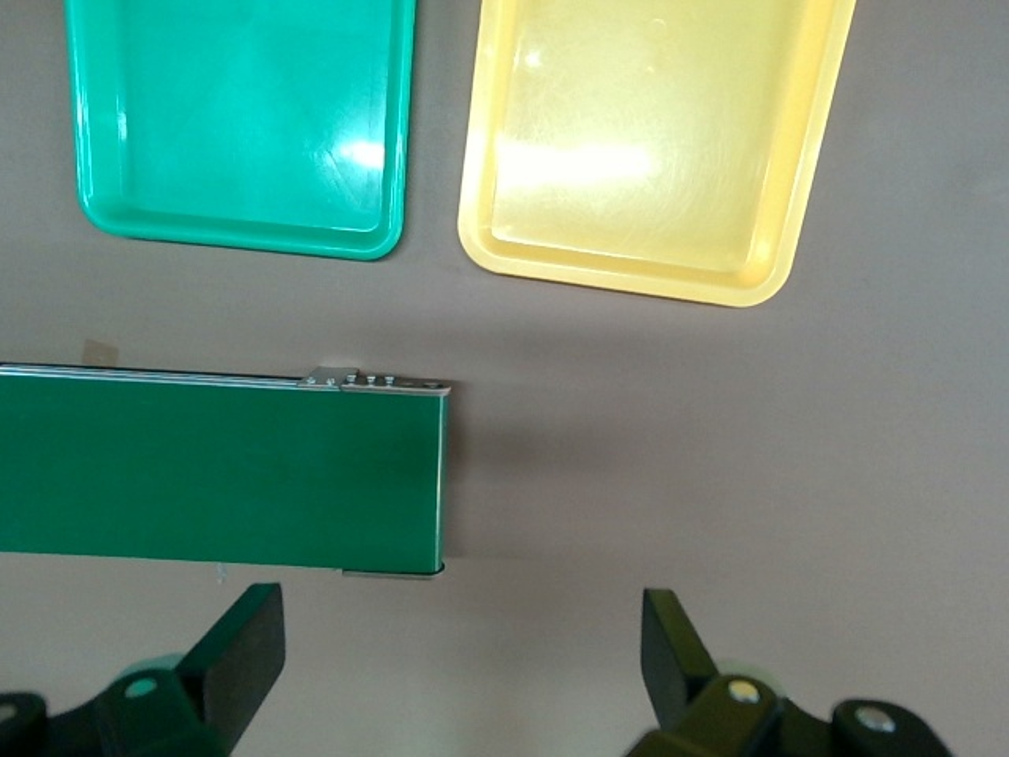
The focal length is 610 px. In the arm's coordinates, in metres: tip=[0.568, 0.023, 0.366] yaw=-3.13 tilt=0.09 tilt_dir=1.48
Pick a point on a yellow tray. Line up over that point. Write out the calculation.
Yellow tray: pixel (642, 149)
Where the gripper would land: (495, 364)
Offset right in the picture: about 0.120 m
Offset up in the picture: about 0.174 m
Picture right, in the arm's axes = (cos(yaw), sin(yaw)) = (cos(-3.13), sin(-3.13)) = (-1.000, -0.012)
Picture up, in the arm's axes = (-sin(yaw), cos(yaw)) = (0.012, -1.000)
Move = offset right * picture right + offset up * picture up = 0.120 * (-1.000, -0.012) + 0.174 * (0.012, -1.000) = (-0.118, -0.175) m
New position = tip + move = (0.568, 0.023) + (-0.118, -0.175) = (0.450, -0.152) m
Distance to move = sqrt((-0.118)^2 + (-0.175)^2) = 0.211 m
Already lined up (within 0.02 m)? 0.211 >= 0.02, so no
